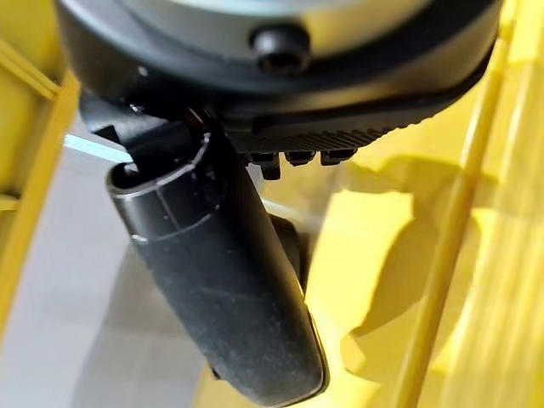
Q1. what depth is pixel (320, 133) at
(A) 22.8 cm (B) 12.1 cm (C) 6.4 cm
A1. (C) 6.4 cm

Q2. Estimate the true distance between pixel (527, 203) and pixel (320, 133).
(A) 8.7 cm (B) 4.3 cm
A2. (A) 8.7 cm

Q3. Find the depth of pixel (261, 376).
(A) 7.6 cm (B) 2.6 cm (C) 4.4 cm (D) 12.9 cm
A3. (A) 7.6 cm

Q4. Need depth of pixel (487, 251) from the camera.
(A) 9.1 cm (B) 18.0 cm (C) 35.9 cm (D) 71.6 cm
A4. (A) 9.1 cm

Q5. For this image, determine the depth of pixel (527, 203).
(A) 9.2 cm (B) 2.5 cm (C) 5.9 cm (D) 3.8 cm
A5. (A) 9.2 cm

